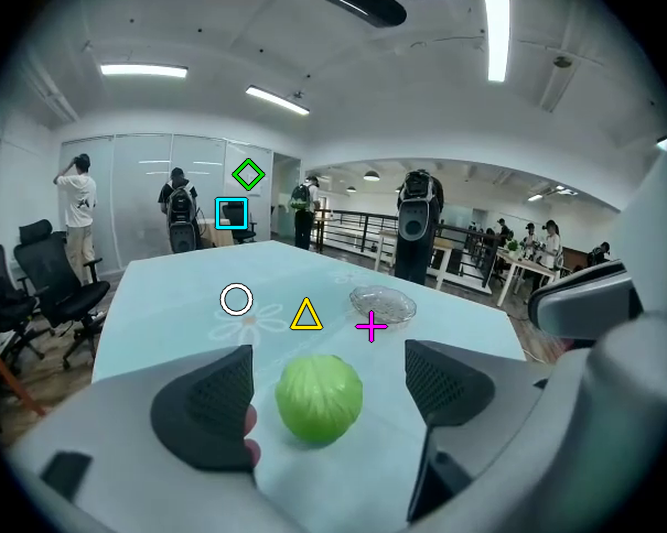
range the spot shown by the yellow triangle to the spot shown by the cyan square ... 10.3 feet.
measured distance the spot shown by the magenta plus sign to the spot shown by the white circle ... 1.0 feet.
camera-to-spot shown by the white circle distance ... 1.2 feet.
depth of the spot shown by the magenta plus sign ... 1.1 feet.
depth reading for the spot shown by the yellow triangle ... 1.1 feet.
